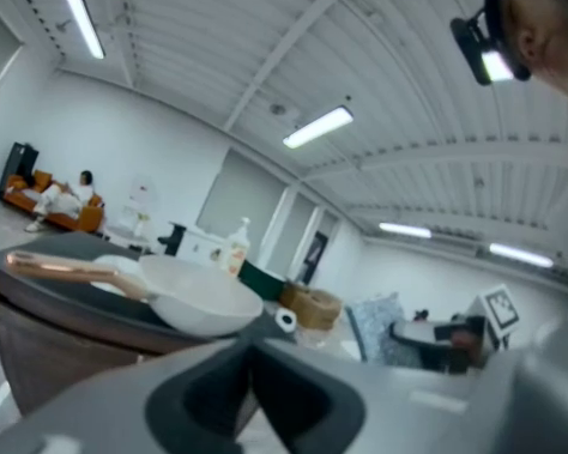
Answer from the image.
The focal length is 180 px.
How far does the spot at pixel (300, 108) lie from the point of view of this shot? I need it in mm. I'd say 2217 millimetres.
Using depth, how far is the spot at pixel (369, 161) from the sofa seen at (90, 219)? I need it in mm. Close to 4182 millimetres.
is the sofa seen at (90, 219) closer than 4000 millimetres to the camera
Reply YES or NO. YES.
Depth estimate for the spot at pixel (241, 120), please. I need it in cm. Estimated at 281.0 centimetres.
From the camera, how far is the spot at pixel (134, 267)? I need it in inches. Its depth is about 19.5 inches.
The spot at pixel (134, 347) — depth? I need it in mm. 224 millimetres.
